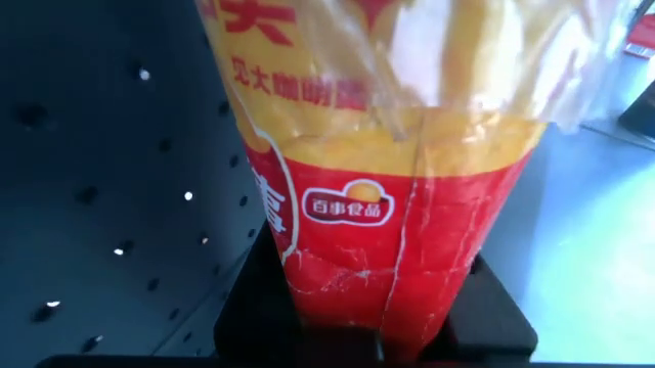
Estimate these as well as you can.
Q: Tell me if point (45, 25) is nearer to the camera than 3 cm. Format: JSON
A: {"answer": false}
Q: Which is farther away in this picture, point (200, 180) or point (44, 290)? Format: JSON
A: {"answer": "point (200, 180)"}
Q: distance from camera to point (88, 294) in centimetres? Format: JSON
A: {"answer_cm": 9.8}
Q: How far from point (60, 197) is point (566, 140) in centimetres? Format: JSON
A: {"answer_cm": 43.9}
